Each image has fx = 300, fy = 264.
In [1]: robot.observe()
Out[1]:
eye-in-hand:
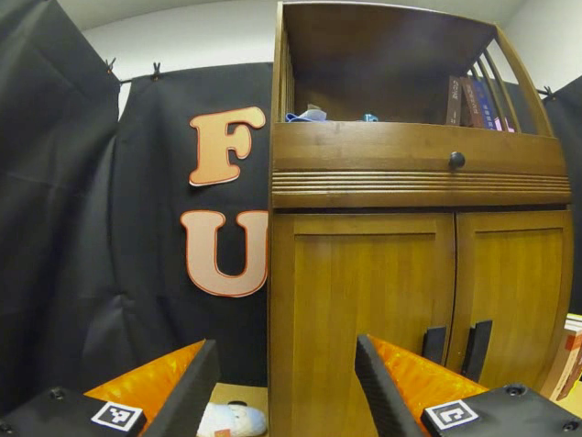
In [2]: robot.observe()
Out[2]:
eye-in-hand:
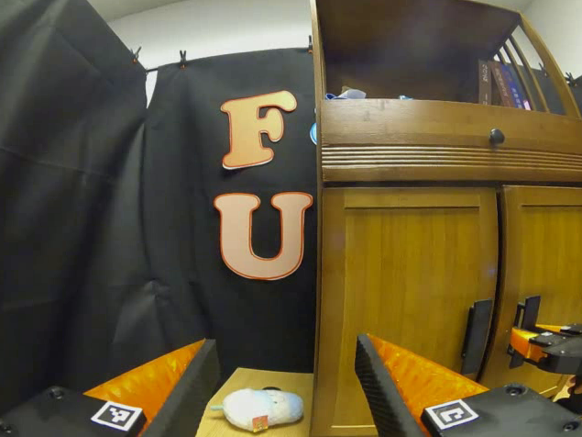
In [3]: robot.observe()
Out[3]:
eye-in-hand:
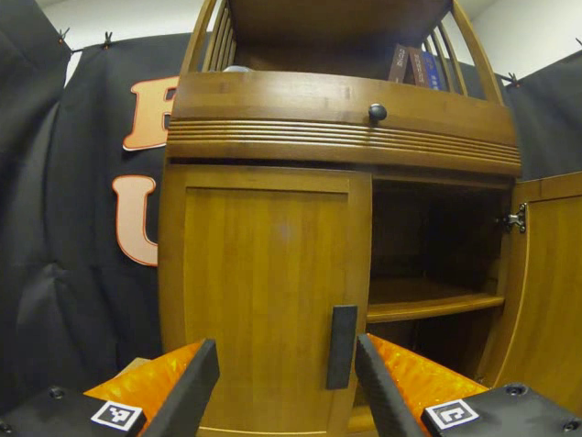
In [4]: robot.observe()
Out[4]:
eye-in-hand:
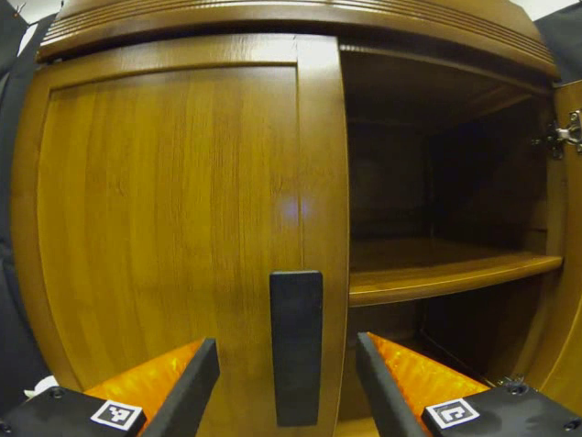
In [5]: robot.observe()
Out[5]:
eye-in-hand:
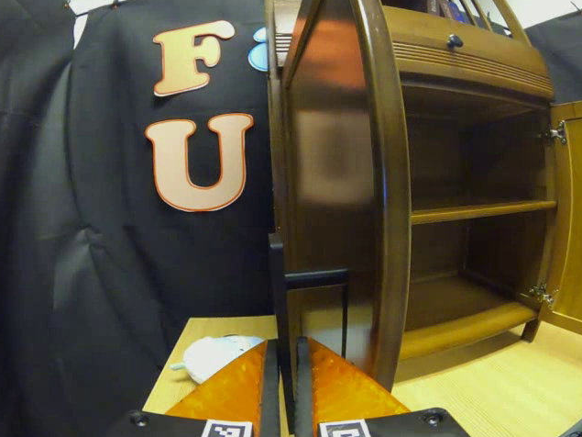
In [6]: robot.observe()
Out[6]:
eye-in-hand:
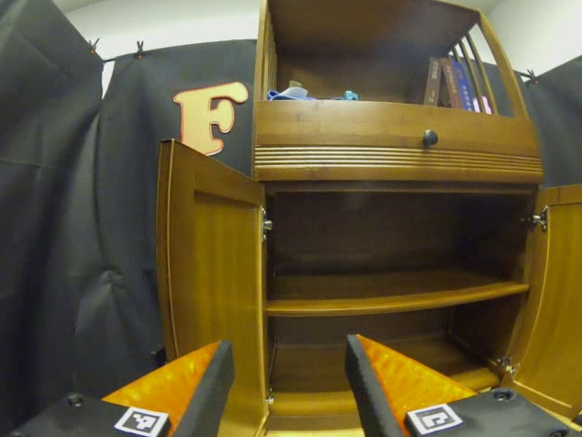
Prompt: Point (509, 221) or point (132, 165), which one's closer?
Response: Point (509, 221).

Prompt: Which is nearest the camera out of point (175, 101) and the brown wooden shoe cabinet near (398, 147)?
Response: The brown wooden shoe cabinet near (398, 147).

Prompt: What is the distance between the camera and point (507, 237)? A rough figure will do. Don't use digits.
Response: Fifty-five centimetres.

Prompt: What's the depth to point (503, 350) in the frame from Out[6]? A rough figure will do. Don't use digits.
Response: Fifty centimetres.

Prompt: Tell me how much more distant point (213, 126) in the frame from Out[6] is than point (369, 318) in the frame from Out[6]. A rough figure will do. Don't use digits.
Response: Sixteen centimetres.

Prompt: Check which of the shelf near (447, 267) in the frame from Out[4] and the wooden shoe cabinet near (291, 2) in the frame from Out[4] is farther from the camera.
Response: The shelf.

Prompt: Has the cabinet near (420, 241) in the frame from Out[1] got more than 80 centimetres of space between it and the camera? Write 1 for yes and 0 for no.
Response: 0

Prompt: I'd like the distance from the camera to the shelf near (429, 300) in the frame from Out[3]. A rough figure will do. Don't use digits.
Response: Forty-three centimetres.

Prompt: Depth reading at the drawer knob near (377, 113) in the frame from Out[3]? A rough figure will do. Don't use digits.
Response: Thirty-six centimetres.

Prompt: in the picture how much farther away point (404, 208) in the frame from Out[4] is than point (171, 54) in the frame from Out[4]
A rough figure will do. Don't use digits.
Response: Thirty-six centimetres.

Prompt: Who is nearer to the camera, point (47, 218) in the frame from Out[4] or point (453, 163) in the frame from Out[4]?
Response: Point (47, 218) in the frame from Out[4].

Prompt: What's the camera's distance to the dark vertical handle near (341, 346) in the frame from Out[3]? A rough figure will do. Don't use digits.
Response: Thirty-four centimetres.

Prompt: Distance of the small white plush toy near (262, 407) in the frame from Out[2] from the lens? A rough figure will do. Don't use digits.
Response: Fifty-four centimetres.

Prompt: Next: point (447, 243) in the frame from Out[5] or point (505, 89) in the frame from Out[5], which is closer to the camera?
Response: Point (505, 89) in the frame from Out[5].

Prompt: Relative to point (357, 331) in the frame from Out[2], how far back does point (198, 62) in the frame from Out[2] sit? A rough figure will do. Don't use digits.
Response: Sixty-eight centimetres.

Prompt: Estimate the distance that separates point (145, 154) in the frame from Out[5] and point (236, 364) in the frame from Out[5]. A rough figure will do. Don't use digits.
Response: Eighty-eight centimetres.

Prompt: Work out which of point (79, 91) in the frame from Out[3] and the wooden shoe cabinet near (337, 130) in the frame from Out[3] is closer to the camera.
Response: The wooden shoe cabinet near (337, 130) in the frame from Out[3].

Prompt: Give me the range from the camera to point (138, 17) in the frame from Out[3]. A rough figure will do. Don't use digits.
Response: One hundred five centimetres.

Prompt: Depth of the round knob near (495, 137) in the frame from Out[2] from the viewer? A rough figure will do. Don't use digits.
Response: Thirty-six centimetres.

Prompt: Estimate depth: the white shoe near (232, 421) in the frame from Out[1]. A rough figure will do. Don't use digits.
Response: Fifty-two centimetres.

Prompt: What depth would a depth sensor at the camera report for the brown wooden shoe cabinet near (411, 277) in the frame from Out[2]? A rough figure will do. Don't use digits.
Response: Forty centimetres.

